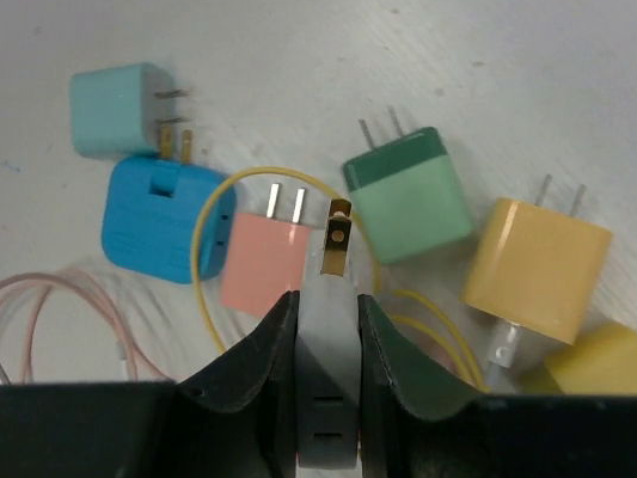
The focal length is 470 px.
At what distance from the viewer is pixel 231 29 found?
23.3 cm

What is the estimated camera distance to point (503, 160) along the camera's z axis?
7.52 inches

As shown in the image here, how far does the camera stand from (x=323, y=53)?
0.712 feet

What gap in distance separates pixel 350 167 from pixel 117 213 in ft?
0.405

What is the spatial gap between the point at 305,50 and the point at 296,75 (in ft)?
0.039

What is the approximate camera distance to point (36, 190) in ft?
0.901

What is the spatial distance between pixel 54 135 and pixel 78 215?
0.049 meters

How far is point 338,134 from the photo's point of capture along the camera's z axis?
21.5 cm

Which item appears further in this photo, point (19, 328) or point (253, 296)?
point (19, 328)

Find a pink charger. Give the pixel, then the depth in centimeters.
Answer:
(267, 263), 19.6 centimeters

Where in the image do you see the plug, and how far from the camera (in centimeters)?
(329, 415), 11.3 centimeters

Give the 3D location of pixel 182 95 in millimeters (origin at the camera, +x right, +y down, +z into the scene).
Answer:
(-69, -73, 240)

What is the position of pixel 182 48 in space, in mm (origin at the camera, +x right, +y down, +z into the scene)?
(-69, -97, 242)

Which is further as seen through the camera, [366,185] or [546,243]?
[366,185]

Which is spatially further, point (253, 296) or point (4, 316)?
point (4, 316)

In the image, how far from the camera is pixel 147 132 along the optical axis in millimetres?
223

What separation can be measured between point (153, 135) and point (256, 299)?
0.313ft

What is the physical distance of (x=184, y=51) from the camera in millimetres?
242

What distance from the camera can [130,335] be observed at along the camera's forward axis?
0.827ft
